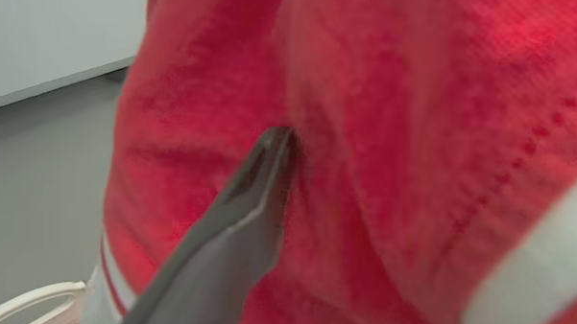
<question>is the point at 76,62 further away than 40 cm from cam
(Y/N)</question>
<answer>Y.</answer>
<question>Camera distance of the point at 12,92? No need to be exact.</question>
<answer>74 cm, roughly.</answer>
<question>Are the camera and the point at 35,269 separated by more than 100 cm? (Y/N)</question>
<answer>N.</answer>
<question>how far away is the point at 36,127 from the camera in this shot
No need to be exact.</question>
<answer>80 cm.</answer>
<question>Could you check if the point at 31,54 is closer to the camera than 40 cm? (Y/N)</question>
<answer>N.</answer>
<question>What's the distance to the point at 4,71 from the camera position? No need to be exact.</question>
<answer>Roughly 70 cm.</answer>
